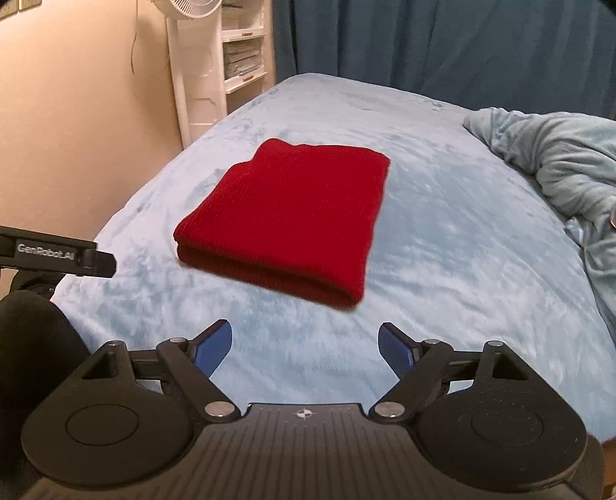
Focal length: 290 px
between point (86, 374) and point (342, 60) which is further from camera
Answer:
point (342, 60)
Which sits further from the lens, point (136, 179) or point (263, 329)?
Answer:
point (136, 179)
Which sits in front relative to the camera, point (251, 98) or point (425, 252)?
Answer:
point (425, 252)
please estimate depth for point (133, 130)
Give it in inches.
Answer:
34 inches
